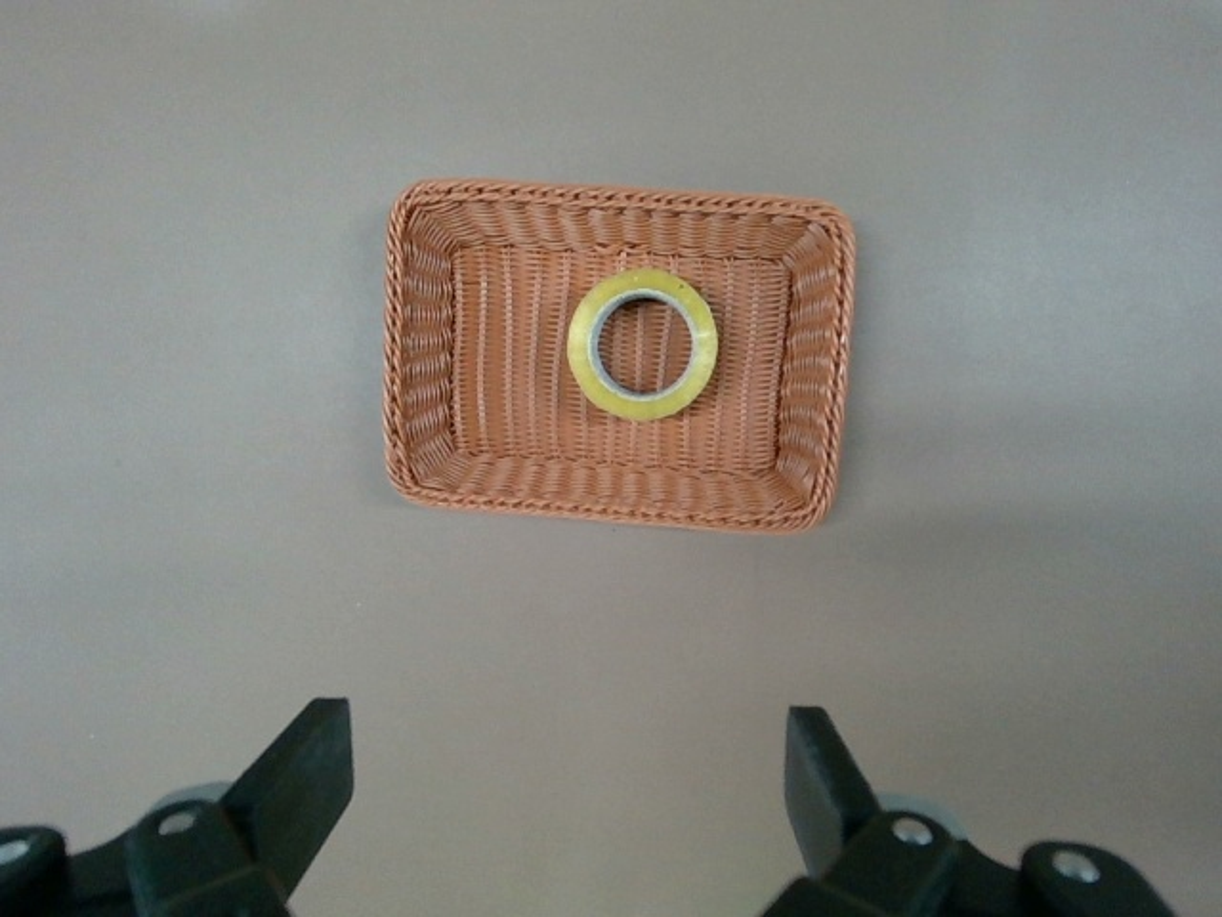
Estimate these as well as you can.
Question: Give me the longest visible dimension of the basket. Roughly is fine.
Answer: 0.35m or so.

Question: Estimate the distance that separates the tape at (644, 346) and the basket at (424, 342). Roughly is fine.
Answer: Close to 0.18m.

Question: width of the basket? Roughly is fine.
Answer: Somewhere near 0.24m.

